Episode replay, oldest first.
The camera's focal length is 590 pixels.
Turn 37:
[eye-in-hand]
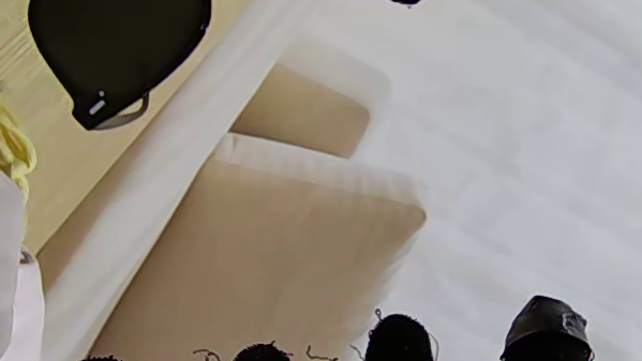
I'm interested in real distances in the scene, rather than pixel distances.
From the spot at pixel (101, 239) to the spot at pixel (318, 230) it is 19.2 centimeters.
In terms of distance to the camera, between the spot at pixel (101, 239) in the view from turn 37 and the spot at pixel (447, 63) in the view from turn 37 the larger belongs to the spot at pixel (447, 63) in the view from turn 37.
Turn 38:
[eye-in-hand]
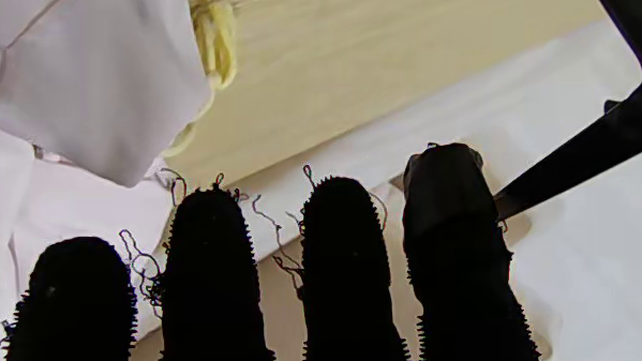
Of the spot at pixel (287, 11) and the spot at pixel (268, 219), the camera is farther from the spot at pixel (268, 219).
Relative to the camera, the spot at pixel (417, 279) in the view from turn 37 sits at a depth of 56.0 centimeters.
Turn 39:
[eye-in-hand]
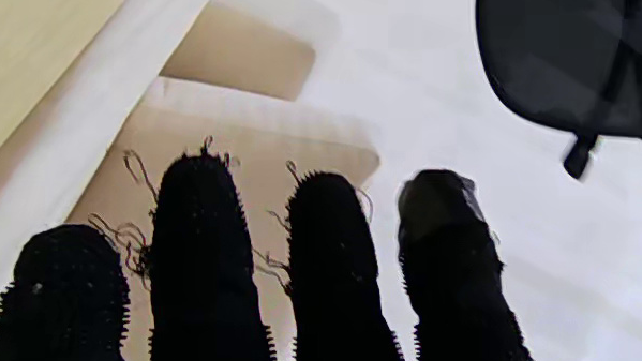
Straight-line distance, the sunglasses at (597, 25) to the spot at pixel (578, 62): 1.0 centimeters.
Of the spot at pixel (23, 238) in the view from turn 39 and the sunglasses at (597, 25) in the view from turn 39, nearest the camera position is the sunglasses at (597, 25) in the view from turn 39.
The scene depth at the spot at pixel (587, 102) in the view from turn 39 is 14.4 centimeters.
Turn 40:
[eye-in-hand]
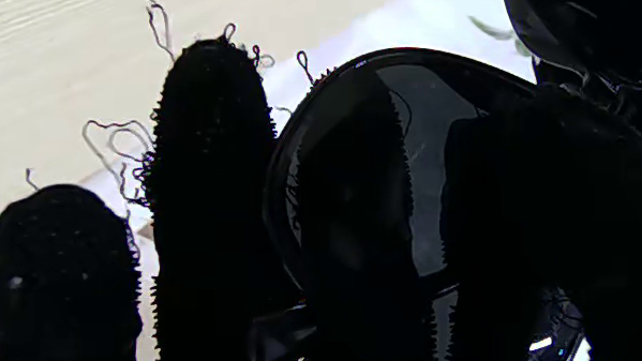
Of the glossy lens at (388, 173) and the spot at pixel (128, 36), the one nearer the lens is the glossy lens at (388, 173).
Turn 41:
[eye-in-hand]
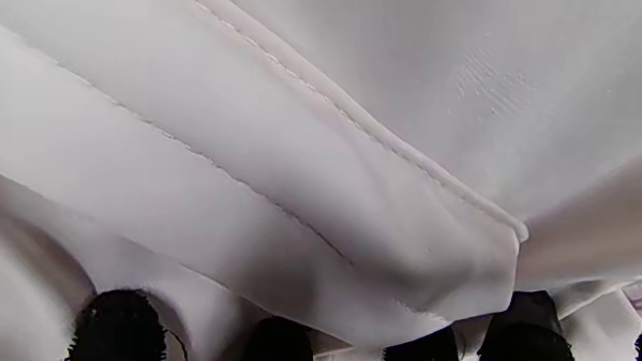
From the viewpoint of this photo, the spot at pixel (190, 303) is 11.3 centimeters away.
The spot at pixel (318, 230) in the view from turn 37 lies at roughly 56.2 centimeters from the camera.
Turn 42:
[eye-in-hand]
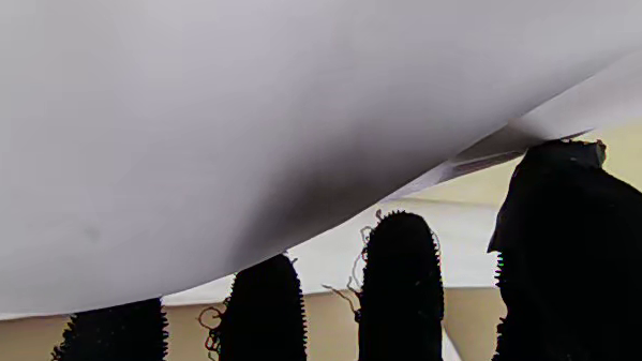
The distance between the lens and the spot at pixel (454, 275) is 36.1 centimeters.
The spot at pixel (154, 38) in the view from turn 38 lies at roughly 17.8 centimeters from the camera.
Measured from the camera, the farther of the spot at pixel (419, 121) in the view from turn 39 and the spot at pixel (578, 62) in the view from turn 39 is the spot at pixel (419, 121) in the view from turn 39.
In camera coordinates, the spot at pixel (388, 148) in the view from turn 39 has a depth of 54.9 centimeters.
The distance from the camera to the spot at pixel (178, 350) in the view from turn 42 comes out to 29.9 centimeters.
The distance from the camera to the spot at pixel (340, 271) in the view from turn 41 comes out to 11.1 centimeters.
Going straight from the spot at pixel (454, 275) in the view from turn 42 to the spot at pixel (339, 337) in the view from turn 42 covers 8.9 centimeters.
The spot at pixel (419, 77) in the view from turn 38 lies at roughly 49.3 centimeters from the camera.
